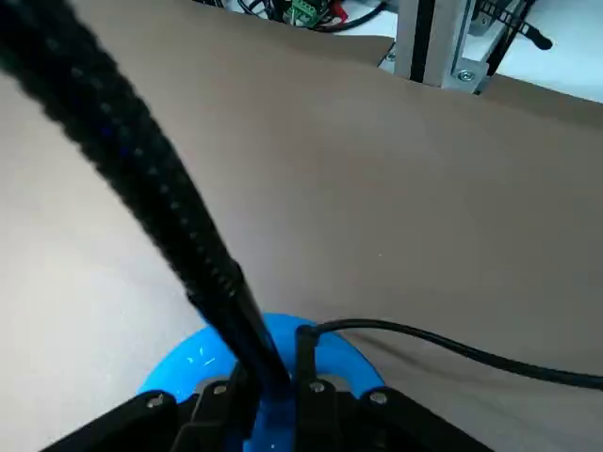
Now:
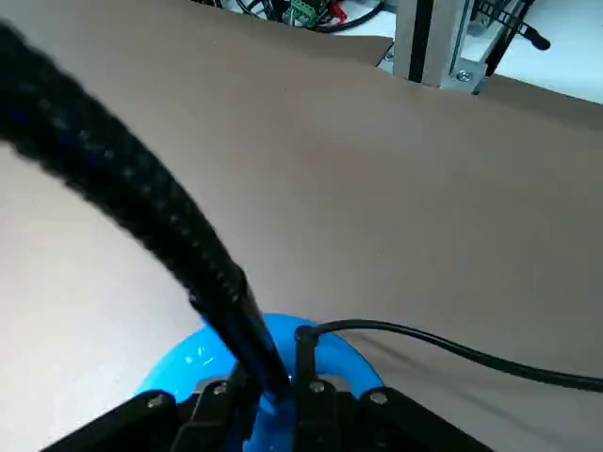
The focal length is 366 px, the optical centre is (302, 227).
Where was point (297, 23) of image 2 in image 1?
[298, 22]
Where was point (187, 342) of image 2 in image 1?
[188, 342]
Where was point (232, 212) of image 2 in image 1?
[233, 211]
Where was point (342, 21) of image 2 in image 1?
[343, 21]
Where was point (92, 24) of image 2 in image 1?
[93, 23]
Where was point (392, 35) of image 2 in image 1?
[393, 35]
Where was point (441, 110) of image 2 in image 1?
[442, 110]
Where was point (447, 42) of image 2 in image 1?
[448, 42]
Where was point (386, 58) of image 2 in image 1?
[388, 58]
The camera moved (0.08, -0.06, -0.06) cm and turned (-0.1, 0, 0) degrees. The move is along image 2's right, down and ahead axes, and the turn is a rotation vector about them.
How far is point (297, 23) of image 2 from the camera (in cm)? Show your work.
Same point in image 1: (298, 22)
Lens distortion: small
Corrected for the turn = (298, 22) rotated by (0.1, 0, 0) degrees = (298, 21)
Shift in y = 21 - 23 = -2 px, too small to triangulate
Depth by eye ≈ 36.2 cm
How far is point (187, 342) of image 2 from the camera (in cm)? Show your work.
Same point in image 1: (188, 342)
Lens distortion: small
Corrected for the turn = (188, 342) rotated by (0.1, 0, 0) degrees = (188, 341)
Shift in x = 188 - 187 = 1 px, too small to triangulate
Depth by eye ≈ 18.7 cm
